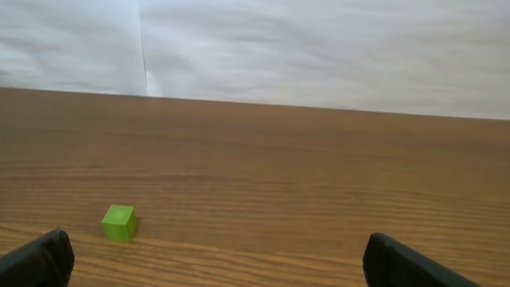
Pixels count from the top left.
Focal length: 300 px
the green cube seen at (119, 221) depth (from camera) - 30.8 cm
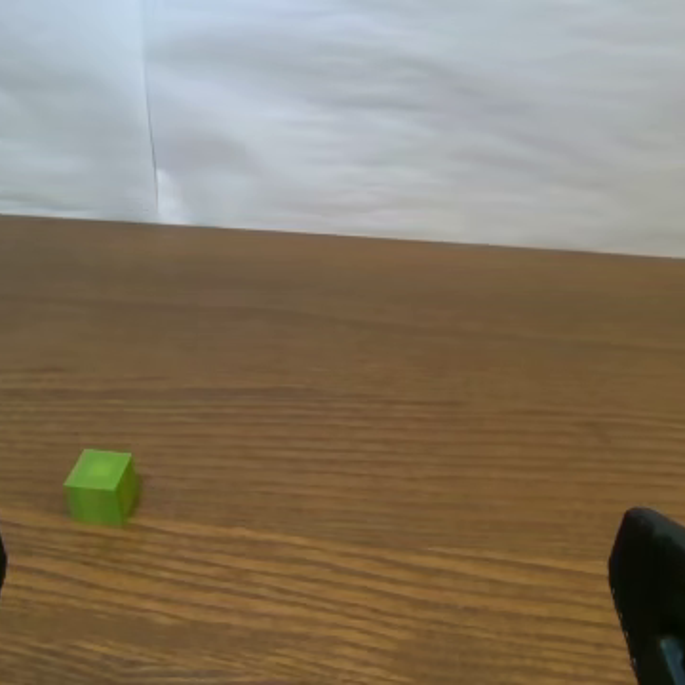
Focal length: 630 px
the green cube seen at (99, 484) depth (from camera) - 30.8 cm
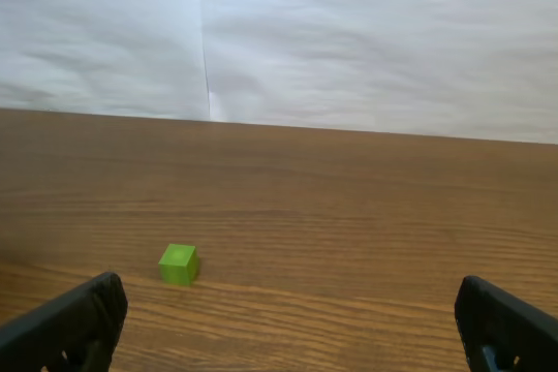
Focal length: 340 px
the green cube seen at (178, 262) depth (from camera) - 30.8 cm
